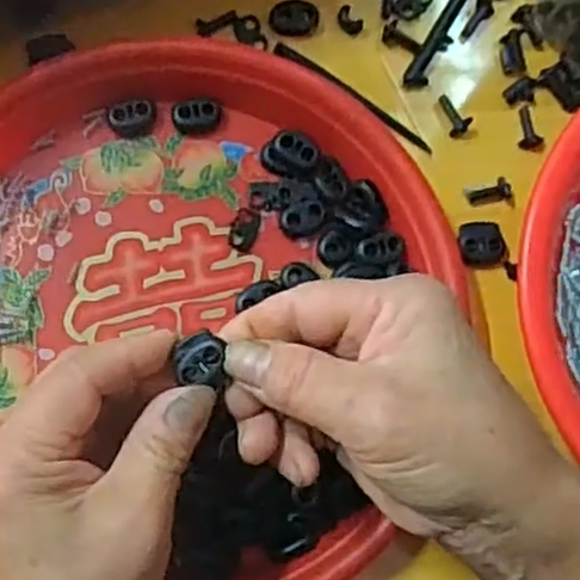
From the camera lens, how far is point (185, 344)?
27.0cm

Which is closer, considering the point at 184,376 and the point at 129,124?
the point at 184,376

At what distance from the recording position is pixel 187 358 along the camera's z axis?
10.58 inches

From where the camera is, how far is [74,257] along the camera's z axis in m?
0.338

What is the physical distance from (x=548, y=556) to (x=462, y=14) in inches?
9.57

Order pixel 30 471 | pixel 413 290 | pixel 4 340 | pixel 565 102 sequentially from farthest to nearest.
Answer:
pixel 565 102 → pixel 4 340 → pixel 413 290 → pixel 30 471

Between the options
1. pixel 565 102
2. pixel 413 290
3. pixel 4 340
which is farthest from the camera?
pixel 565 102

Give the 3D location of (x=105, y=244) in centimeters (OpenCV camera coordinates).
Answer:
(-8.1, -2.0, 34.1)

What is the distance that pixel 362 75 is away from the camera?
0.373 metres

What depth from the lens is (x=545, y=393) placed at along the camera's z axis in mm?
347

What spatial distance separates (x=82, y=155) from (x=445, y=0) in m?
0.179

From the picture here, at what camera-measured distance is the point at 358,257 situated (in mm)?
347

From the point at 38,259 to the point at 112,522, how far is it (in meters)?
0.143

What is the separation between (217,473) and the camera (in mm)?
324

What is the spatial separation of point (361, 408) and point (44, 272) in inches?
6.48

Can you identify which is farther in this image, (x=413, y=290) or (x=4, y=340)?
(x=4, y=340)

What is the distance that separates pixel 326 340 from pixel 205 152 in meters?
0.124

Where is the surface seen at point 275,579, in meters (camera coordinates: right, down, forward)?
(-0.006, 0.119, 0.319)

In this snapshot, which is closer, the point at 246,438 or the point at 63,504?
the point at 63,504

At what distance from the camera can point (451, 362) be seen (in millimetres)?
247

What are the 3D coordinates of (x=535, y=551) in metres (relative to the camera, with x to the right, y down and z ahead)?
(0.077, 0.084, 0.261)

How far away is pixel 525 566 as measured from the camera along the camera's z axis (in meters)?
0.268
